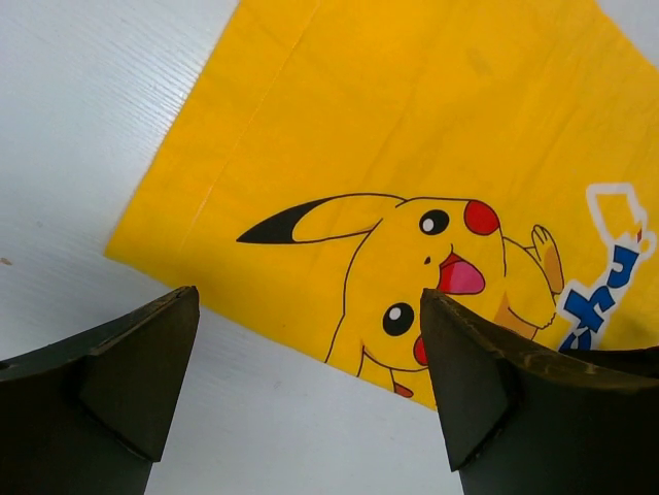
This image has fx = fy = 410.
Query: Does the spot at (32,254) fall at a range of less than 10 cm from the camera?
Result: no
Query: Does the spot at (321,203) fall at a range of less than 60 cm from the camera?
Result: yes
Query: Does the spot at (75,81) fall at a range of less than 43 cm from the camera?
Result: yes
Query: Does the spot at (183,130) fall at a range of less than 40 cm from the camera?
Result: yes
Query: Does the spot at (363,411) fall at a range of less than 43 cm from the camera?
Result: yes
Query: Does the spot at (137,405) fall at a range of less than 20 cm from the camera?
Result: yes
